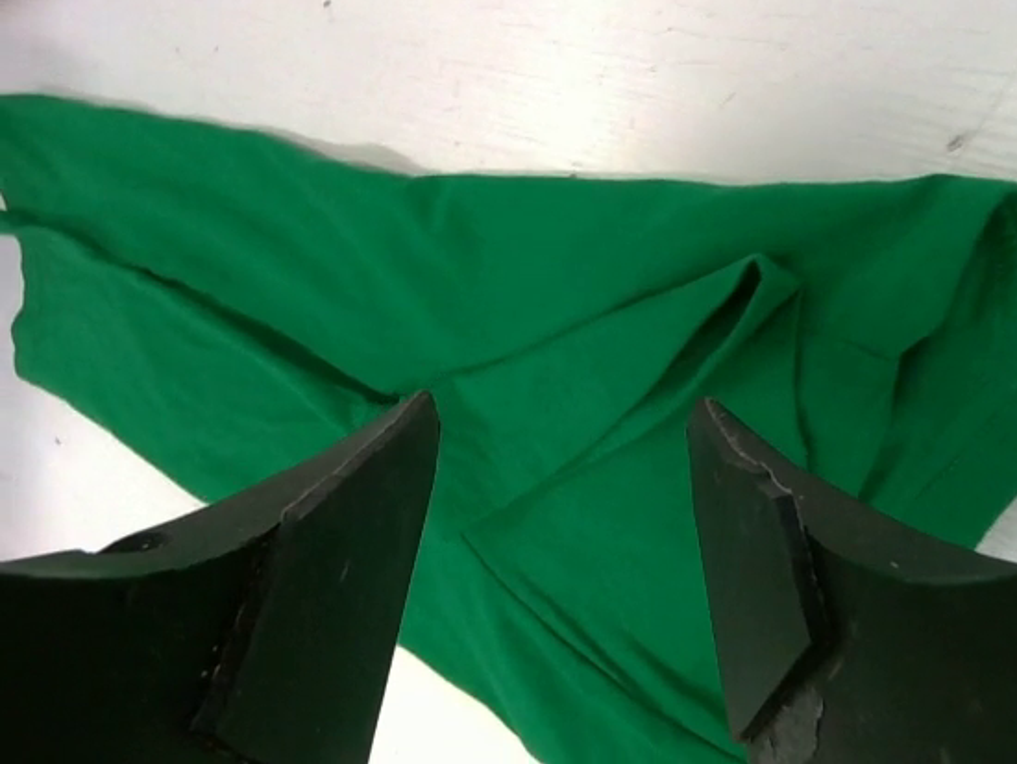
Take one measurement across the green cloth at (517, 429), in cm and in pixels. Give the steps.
Actual span ≈ 21.3 cm
Edges: (493, 709), (539, 179)
Apparent span = √((539 − 493)² + (709 − 179)²) = 532 px
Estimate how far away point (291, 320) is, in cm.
34.2
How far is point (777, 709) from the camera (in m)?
0.085
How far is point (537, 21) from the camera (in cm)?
25.7
